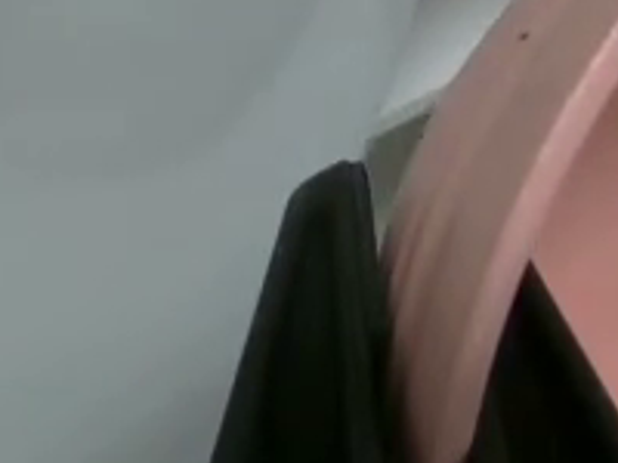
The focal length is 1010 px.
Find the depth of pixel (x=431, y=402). 8.3 centimetres
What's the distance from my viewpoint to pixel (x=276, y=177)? 42.2 centimetres
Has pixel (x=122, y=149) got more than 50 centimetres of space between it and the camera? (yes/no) No
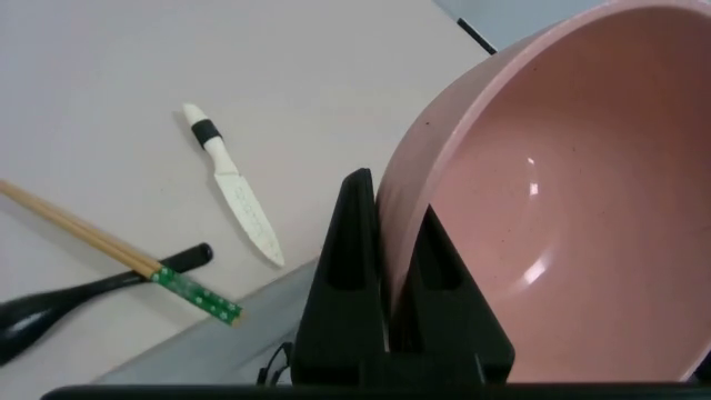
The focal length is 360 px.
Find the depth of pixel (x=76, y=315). 25.8 centimetres
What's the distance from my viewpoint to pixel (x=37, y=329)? 24.2 centimetres
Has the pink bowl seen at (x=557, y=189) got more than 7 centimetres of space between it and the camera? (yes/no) Yes
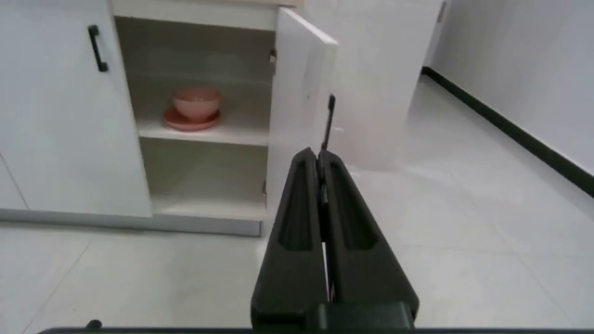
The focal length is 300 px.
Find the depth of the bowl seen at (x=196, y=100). 92.8 centimetres
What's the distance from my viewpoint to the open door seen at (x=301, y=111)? 48.0 centimetres
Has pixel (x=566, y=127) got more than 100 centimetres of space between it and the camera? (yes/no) Yes
